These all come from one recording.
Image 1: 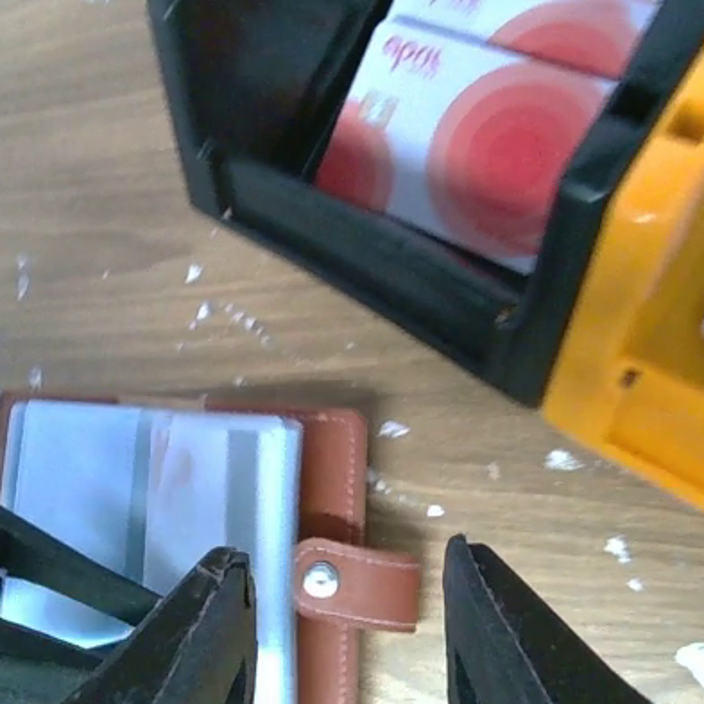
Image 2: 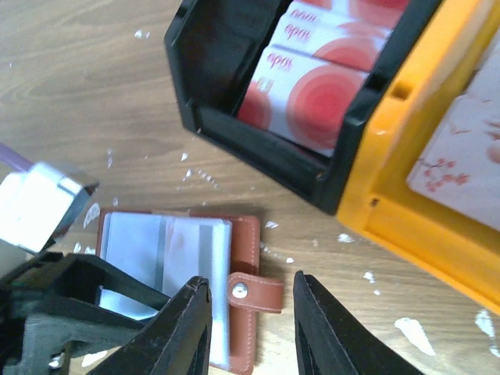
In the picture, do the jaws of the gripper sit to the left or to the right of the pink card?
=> left
